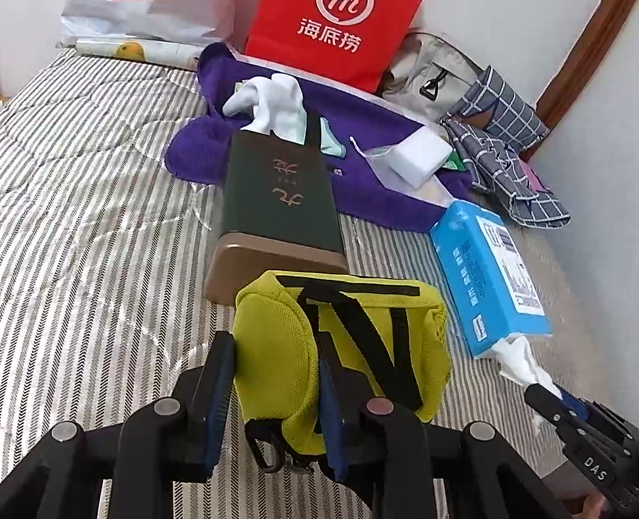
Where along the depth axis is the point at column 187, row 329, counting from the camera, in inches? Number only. 8.0
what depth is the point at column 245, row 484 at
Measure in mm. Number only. 163
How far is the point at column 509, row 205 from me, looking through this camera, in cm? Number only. 45.4
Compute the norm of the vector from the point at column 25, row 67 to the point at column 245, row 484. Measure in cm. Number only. 78.7
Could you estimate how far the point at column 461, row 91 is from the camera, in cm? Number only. 51.7
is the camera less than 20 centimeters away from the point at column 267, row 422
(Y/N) Y
